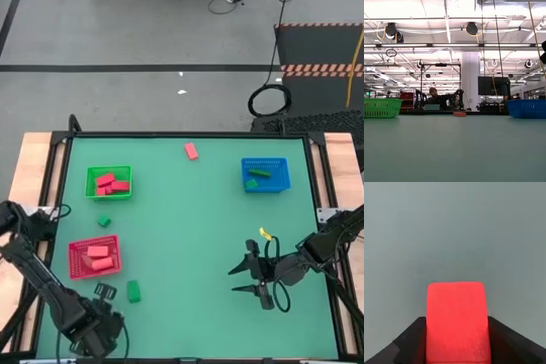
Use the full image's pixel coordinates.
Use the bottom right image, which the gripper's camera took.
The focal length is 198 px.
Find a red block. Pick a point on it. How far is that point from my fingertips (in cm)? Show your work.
Where the fingertips would meet: at (456, 327), depth ≈ 11.0 cm
Red block: at (456, 324), depth ≈ 9.5 cm
Ahead = object depth - fingertip depth = 9.5 - 11.0 = -1.5 cm
Right of the fingertips ≈ -0.1 cm
Down from the fingertips ≈ -0.4 cm
Straight-line distance = √(ahead² + right² + down²) = √((-1.5)² + (-0.1)² + (-0.4)²) = 1.6 cm
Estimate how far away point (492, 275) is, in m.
0.12
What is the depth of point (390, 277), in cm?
12.1
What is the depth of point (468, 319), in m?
0.10
